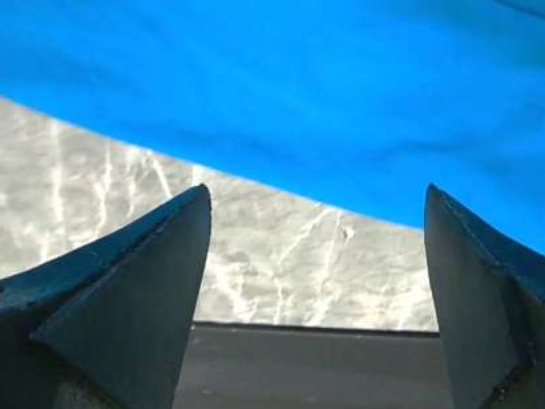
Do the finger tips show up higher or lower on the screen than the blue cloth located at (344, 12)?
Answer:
The finger tips are lower in the shot.
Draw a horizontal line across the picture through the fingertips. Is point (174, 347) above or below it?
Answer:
Point (174, 347) appears below the fingertips in the picture.
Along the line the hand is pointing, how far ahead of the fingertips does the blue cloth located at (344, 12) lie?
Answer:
The blue cloth located at (344, 12): 3.5 in.
